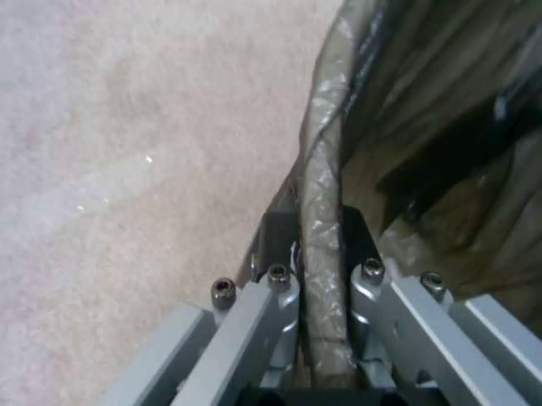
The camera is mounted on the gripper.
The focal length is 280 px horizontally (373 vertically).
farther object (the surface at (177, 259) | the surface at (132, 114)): The surface at (132, 114).
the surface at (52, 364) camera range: 28.1 centimeters.
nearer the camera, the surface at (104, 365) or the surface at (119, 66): The surface at (104, 365).
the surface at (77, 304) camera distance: 30.4 centimeters.
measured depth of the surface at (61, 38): 44.4 centimeters.
